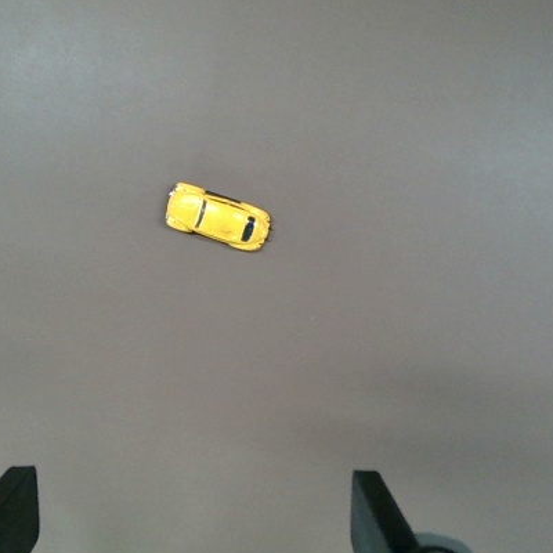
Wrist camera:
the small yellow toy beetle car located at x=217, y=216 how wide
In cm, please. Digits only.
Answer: 4.3
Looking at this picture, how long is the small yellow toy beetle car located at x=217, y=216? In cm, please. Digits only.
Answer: 11.0
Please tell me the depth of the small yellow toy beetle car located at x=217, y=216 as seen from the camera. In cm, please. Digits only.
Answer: 53.4
